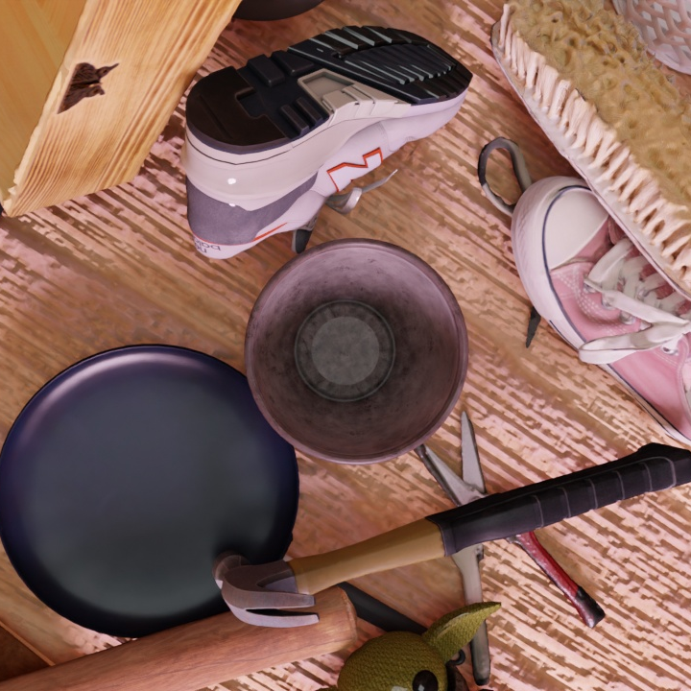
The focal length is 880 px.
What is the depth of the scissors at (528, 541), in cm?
63.8
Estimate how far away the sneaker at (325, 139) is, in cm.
57.6
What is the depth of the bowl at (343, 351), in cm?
59.4
